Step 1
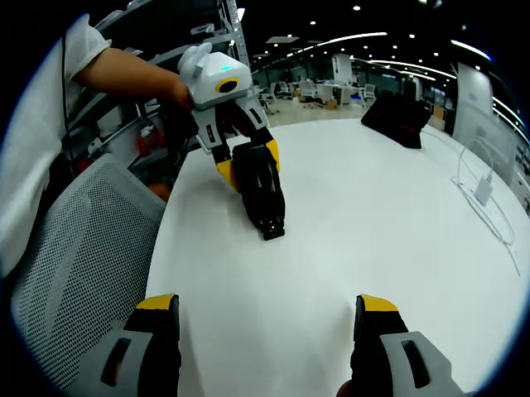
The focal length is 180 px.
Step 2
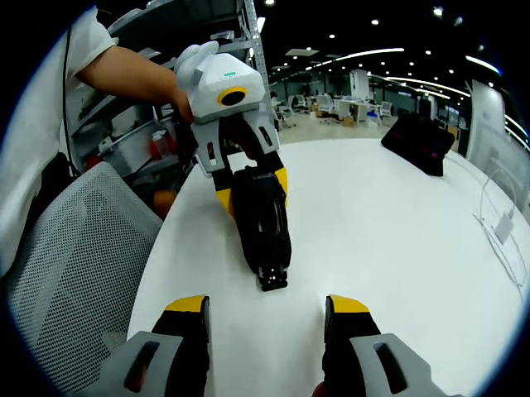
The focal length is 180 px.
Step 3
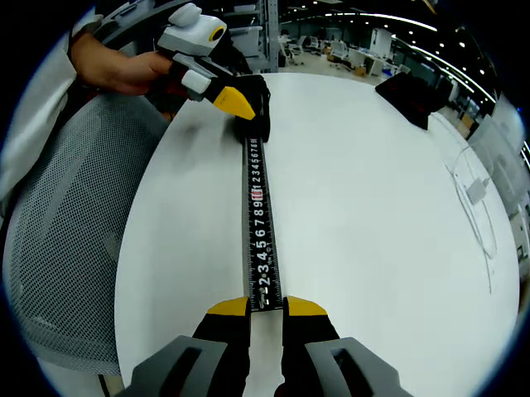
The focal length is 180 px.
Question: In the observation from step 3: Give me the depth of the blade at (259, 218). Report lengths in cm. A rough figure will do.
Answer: 16 centimeters

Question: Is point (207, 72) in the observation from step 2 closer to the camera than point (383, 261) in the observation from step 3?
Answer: yes

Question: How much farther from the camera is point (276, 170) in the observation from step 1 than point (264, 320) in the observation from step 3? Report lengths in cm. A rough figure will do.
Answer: 8 centimeters

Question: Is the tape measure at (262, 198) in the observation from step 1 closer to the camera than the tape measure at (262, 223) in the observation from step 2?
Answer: no

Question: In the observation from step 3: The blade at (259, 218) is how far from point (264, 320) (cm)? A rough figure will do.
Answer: 9 centimeters

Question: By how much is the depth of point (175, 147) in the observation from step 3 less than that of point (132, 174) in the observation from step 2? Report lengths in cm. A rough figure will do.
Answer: 69 centimeters

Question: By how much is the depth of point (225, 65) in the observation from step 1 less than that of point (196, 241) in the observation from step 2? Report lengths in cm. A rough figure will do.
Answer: 8 centimeters

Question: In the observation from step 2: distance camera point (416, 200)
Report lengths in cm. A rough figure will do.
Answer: 21 centimeters

